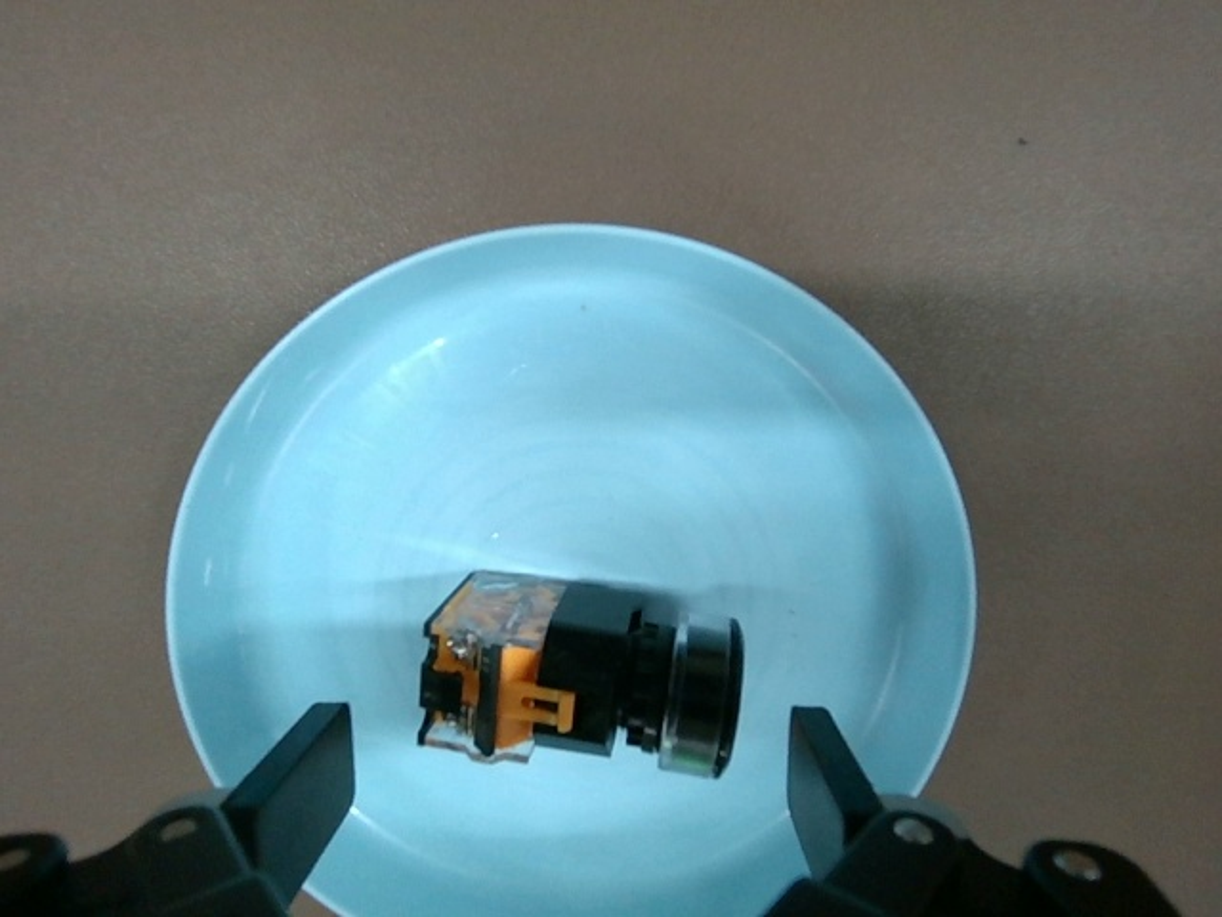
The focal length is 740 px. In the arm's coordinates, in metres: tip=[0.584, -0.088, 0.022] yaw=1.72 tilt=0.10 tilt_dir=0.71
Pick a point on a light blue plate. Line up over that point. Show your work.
Light blue plate: at (575, 383)
Where the gripper would land: (570, 746)
Error right in the image ≈ 0.004 m
Error up in the image ≈ 0.079 m
Image right, in the arm's axes = (cos(yaw), sin(yaw)) = (cos(1.72), sin(1.72)) = (-0.149, 0.989)
Image up, in the arm's axes = (-sin(yaw), cos(yaw)) = (-0.989, -0.149)
Move = error right * image right + error up * image up = 0.004 * (-0.149, 0.989) + 0.079 * (-0.989, -0.149) = (-0.079, -0.008) m
Goal = tip + move = (0.584, -0.088) + (-0.079, -0.008) = (0.505, -0.096) m
Length of the move = sqrt((-0.079)^2 + (-0.008)^2) = 0.079 m
Lined up before moving (within 0.02 m)? 0.079 >= 0.02, so no
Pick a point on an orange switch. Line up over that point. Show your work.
Orange switch: at (575, 673)
Where the gripper would land: (570, 746)
Error right in the image ≈ 0.002 m
Error up in the image ≈ 0.021 m
Image right, in the arm's axes = (cos(yaw), sin(yaw)) = (cos(1.72), sin(1.72)) = (-0.149, 0.989)
Image up, in the arm's axes = (-sin(yaw), cos(yaw)) = (-0.989, -0.149)
Move = error right * image right + error up * image up = 0.002 * (-0.149, 0.989) + 0.021 * (-0.989, -0.149) = (-0.021, -0.001) m
Goal = tip + move = (0.584, -0.088) + (-0.021, -0.001) = (0.563, -0.089) m
Length of the move = sqrt((-0.021)^2 + (-0.001)^2) = 0.021 m
Lined up before moving (within 0.02 m)? 0.021 >= 0.02, so no
